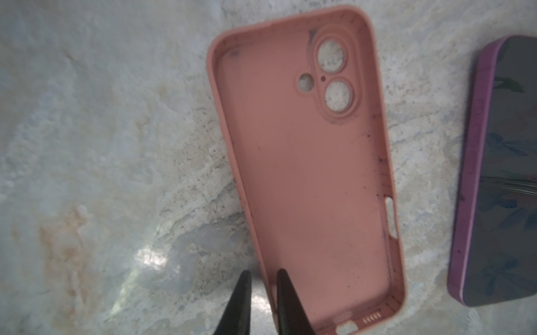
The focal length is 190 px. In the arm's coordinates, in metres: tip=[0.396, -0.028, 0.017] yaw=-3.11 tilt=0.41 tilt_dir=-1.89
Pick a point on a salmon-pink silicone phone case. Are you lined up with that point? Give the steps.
Salmon-pink silicone phone case: at (310, 161)
Going straight down, the gripper lands at: (261, 280)
Offset right in the image: about 0.025 m
Offset up in the image: about 0.055 m
Image right, in the arm's axes = (cos(yaw), sin(yaw)) = (cos(-3.11), sin(-3.11)) = (-1.000, -0.032)
Image up, in the arm's axes = (-sin(yaw), cos(yaw)) = (0.032, -1.000)
Move = offset right * image right + offset up * image up = 0.025 * (-1.000, -0.032) + 0.055 * (0.032, -1.000) = (-0.023, -0.056) m
New position = tip + move = (0.396, -0.028) + (-0.023, -0.056) = (0.373, -0.084) m
Distance to move = sqrt((-0.023)^2 + (-0.056)^2) = 0.061 m
Lined up (within 0.02 m)? 0.061 >= 0.02, so no
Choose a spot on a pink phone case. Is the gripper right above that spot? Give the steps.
Pink phone case: at (470, 173)
Going straight down, the gripper lands at: (261, 280)
Offset right in the image: about 0.120 m
Offset up in the image: about 0.048 m
Image right, in the arm's axes = (cos(yaw), sin(yaw)) = (cos(-3.11), sin(-3.11)) = (-1.000, -0.032)
Image up, in the arm's axes = (-sin(yaw), cos(yaw)) = (0.032, -1.000)
Move = offset right * image right + offset up * image up = 0.120 * (-1.000, -0.032) + 0.048 * (0.032, -1.000) = (-0.118, -0.052) m
New position = tip + move = (0.396, -0.028) + (-0.118, -0.052) = (0.278, -0.080) m
Distance to move = sqrt((-0.118)^2 + (-0.052)^2) = 0.129 m
Lined up (within 0.02 m)? 0.129 >= 0.02, so no
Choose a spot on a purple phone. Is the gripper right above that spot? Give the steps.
Purple phone: at (482, 247)
Going straight down, the gripper lands at: (261, 280)
Offset right in the image: about 0.132 m
Offset up in the image: about 0.007 m
Image right, in the arm's axes = (cos(yaw), sin(yaw)) = (cos(-3.11), sin(-3.11)) = (-1.000, -0.032)
Image up, in the arm's axes = (-sin(yaw), cos(yaw)) = (0.032, -1.000)
Move = offset right * image right + offset up * image up = 0.132 * (-1.000, -0.032) + 0.007 * (0.032, -1.000) = (-0.132, -0.011) m
New position = tip + move = (0.396, -0.028) + (-0.132, -0.011) = (0.264, -0.039) m
Distance to move = sqrt((-0.132)^2 + (-0.011)^2) = 0.132 m
Lined up (within 0.02 m)? 0.132 >= 0.02, so no
